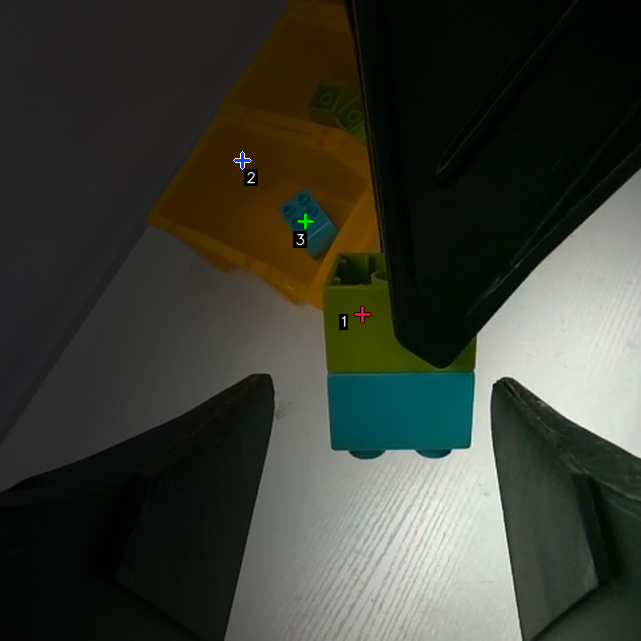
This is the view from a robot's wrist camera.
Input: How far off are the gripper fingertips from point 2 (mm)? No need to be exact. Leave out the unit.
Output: 405
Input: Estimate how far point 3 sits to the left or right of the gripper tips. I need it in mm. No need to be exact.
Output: 72 to the left
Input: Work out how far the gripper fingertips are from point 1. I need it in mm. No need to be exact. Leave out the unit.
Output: 46
